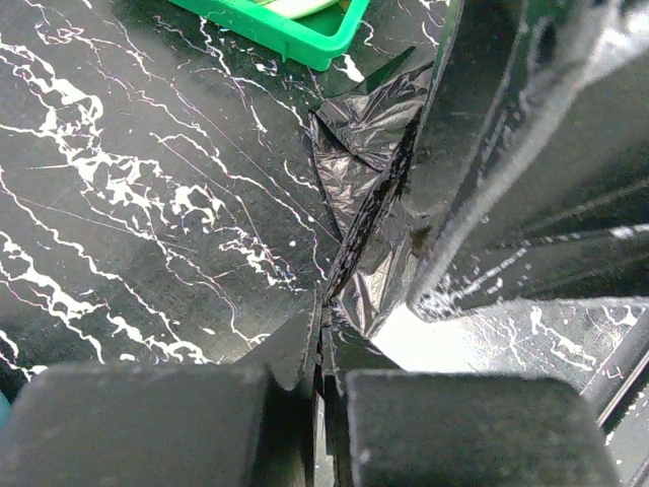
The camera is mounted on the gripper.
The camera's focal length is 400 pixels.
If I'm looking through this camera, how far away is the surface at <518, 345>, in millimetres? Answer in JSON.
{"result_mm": 359}
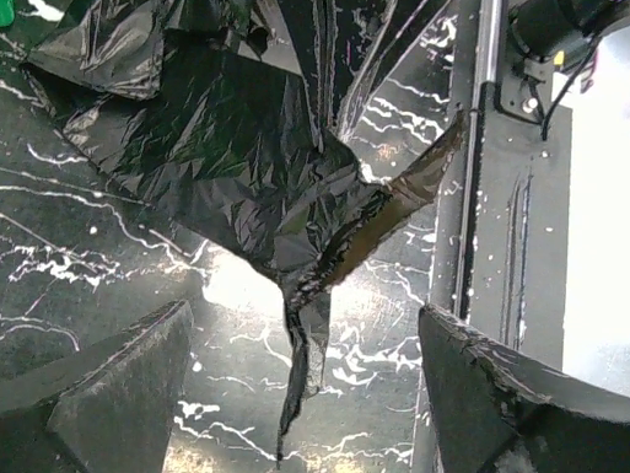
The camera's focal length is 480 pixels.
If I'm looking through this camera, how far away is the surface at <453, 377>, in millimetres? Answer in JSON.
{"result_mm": 111}
